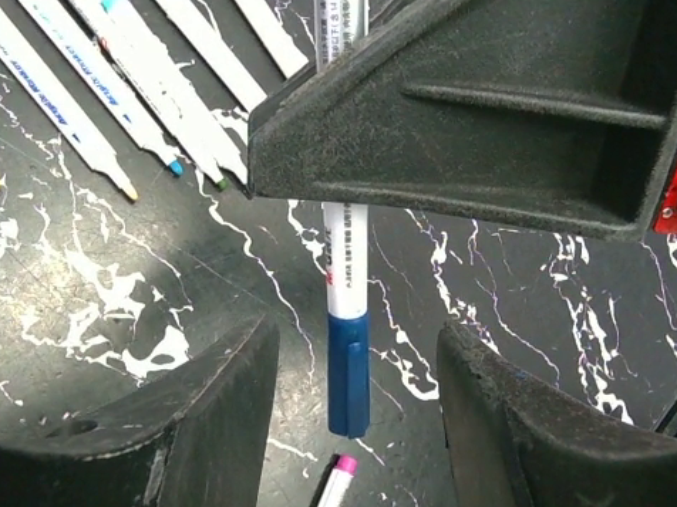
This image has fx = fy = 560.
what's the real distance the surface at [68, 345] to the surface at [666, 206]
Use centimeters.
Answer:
22.0 cm
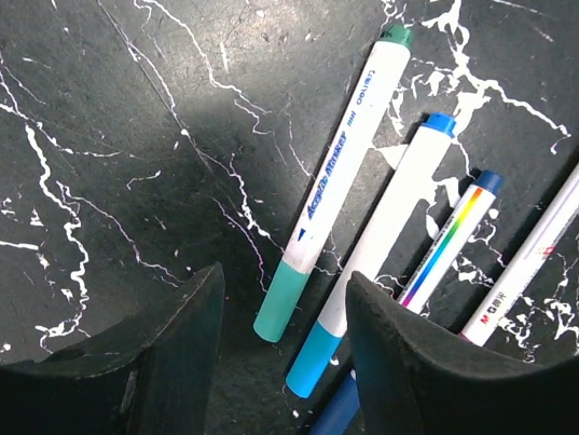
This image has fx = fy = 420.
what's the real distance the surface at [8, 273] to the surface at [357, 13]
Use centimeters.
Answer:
15.5 cm
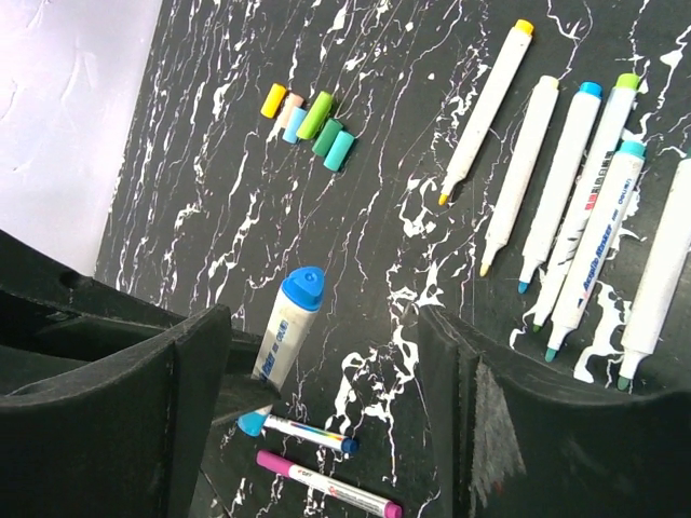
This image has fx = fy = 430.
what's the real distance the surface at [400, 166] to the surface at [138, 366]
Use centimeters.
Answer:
24.3 cm
